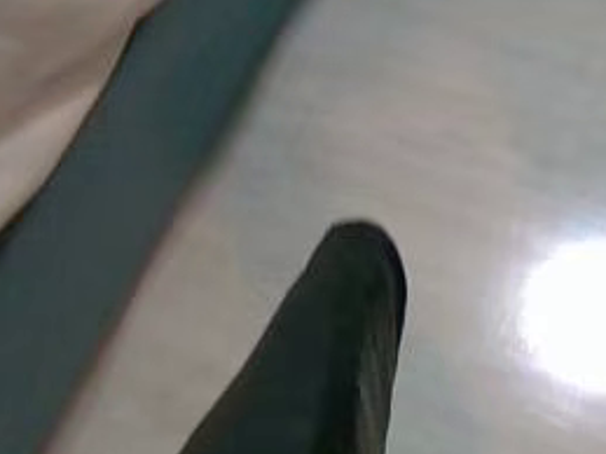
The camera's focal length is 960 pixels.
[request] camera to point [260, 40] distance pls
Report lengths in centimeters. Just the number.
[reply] 86.1
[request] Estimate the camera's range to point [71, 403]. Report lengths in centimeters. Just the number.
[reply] 83.0
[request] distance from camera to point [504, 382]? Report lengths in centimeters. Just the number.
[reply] 74.0
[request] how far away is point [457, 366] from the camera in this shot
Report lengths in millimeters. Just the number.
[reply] 754
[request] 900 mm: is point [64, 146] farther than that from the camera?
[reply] no
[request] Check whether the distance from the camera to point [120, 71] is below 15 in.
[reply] no
